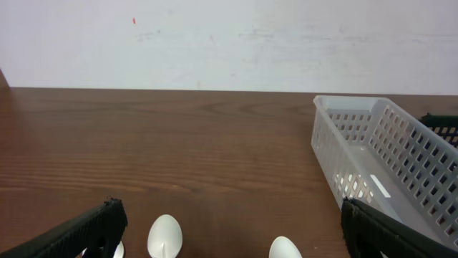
how much to move the arm left or right and up or down so it lines up with the white spoon located at x=166, y=236
Answer in cm. Reply in plain English. -> 7.1 cm to the left and 14.7 cm down to line up with the white spoon located at x=166, y=236.
Sideways distance, fingertips to the black basket located at x=442, y=124? Answer in cm. Tell me briefly. -> 31.8 cm to the right, roughly.
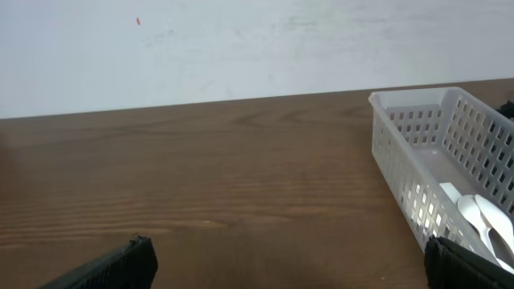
Sideways distance, fingertips to the white spoon located at x=499, y=220? Answer in cm. Tell me briefly. -> 21.3 cm to the right, roughly.
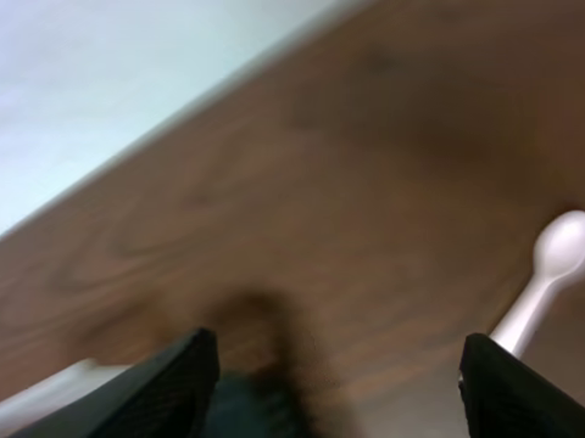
Sideways distance, fingertips to the white spoon located at x=568, y=245? Answer in cm. Tell me briefly. -> 17.5 cm to the right, roughly.
